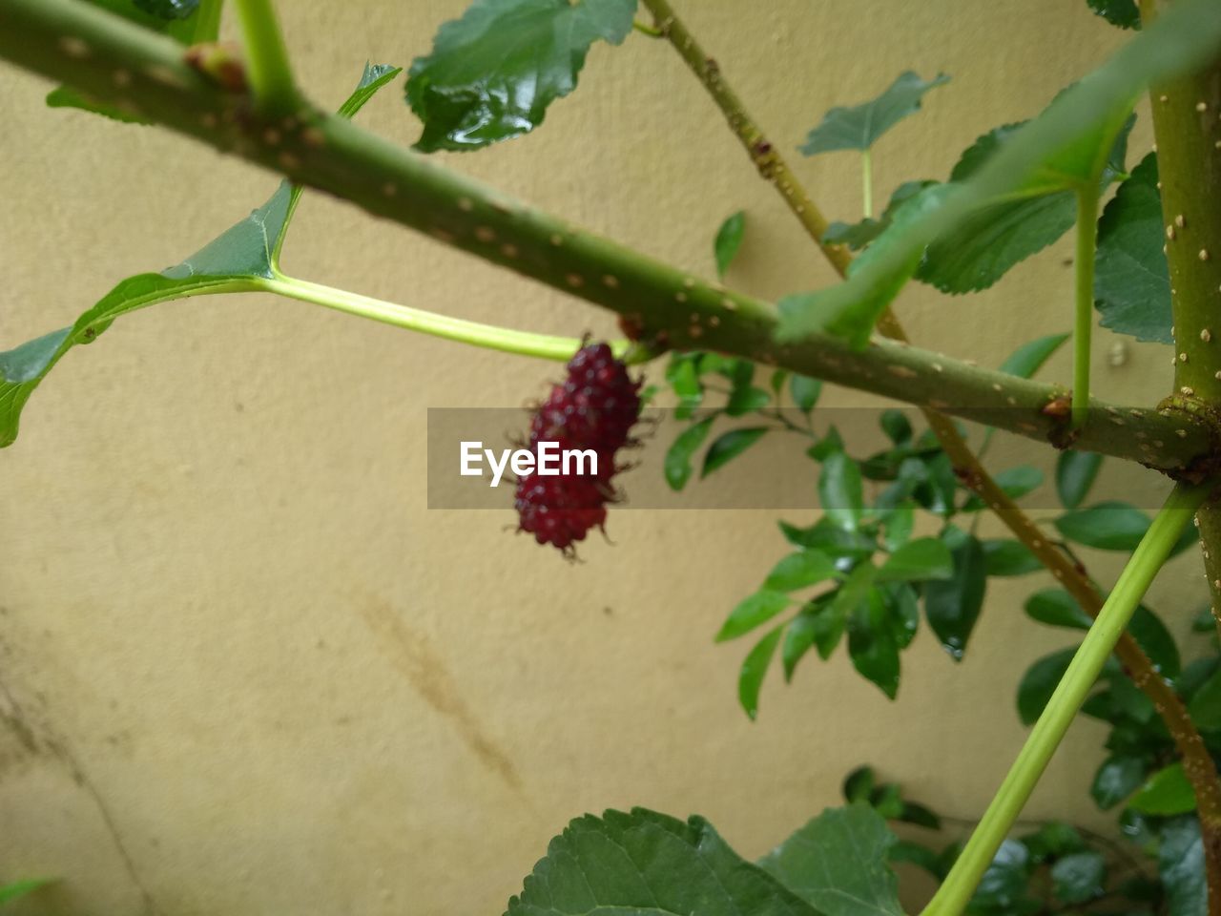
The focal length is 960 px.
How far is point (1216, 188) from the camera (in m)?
0.112
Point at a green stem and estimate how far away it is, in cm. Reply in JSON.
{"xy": [430, 321], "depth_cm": 12.2}
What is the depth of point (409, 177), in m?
0.080
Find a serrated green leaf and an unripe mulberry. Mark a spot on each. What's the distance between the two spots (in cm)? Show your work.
Serrated green leaf: pixel (173, 282), depth ≈ 13.7 cm
Unripe mulberry: pixel (579, 426), depth ≈ 11.1 cm
Offset across the image ≈ 6.3 cm
Depth offset = 13.7 - 11.1 = 2.6 cm
Straight-line distance = √(offset across the image² + depth offset²) = √(6.3² + 2.6²) = 6.8 cm
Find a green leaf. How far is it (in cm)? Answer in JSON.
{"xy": [1133, 260], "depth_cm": 15.2}
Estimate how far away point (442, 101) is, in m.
0.130
